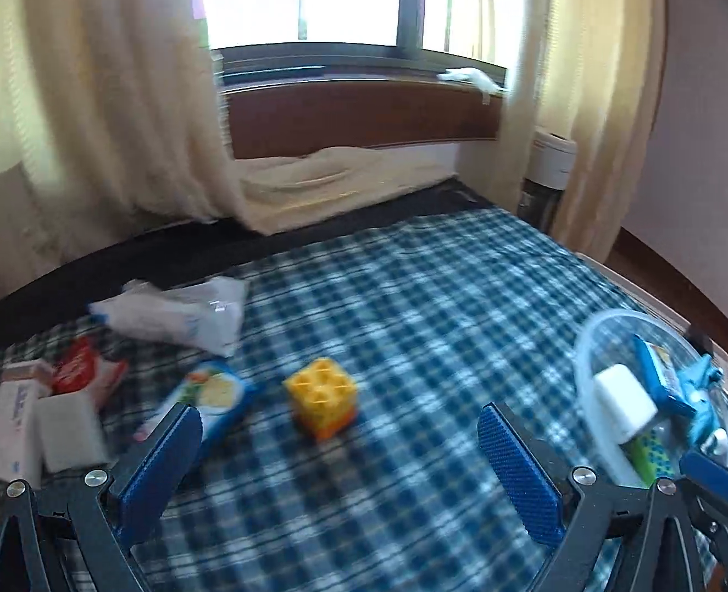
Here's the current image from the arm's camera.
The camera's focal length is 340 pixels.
How far away from the viewer does the crumpled plastic bag at pixel [178, 314] sit? Roughly is fine. Tell me briefly.
Answer:
About 23 centimetres from the camera.
Where in the image do you see the blue plaid bedcover, and how far from the camera (in cm)?
Answer:
[395, 305], 31 centimetres
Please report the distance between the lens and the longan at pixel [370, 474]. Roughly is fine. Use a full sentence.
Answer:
This image doesn't seem to have a longan in it.
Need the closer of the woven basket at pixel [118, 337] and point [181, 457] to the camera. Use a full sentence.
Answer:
This image doesn't seem to have a woven basket in it.
Which one's nearer, point [206, 553] or the blue snack packet at pixel [211, 404]? Tell me briefly.
Answer:
Point [206, 553] is nearer.
Work out how far point [114, 432] is from point [389, 430]. Roughly is fine. Tell me briefly.
Answer:
Around 20 centimetres.
